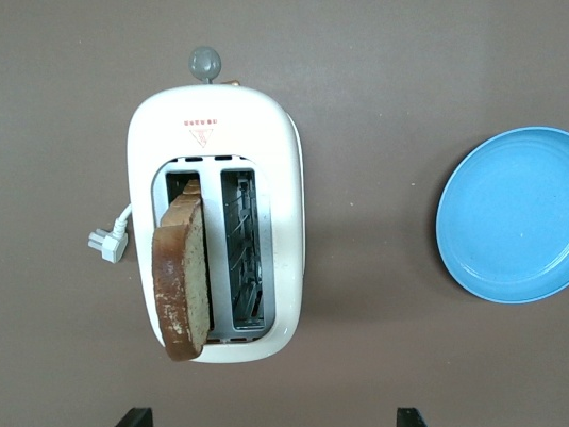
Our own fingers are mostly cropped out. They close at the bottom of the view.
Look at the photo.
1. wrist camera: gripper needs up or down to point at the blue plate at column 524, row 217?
Up.
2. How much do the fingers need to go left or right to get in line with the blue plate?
26.7 centimeters right.
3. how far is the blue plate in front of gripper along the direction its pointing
Approx. 31.9 centimeters.
